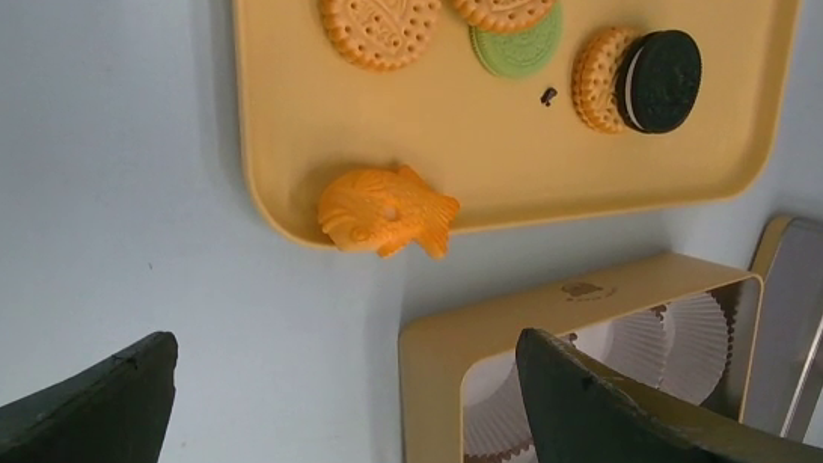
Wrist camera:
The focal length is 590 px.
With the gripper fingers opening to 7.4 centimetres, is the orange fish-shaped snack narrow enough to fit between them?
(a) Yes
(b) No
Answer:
(a) Yes
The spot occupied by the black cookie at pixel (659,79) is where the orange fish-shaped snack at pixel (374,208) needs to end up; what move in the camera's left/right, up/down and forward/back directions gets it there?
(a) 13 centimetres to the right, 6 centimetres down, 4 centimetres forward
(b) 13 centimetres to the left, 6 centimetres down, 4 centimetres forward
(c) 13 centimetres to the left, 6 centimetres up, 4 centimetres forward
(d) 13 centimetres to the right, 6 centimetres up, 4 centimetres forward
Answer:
(d) 13 centimetres to the right, 6 centimetres up, 4 centimetres forward
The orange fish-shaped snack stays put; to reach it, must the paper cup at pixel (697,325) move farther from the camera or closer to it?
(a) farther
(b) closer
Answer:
(b) closer
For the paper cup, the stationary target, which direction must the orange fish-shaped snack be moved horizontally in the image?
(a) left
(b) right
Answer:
(b) right
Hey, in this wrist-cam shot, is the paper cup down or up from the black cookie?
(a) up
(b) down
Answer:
(b) down
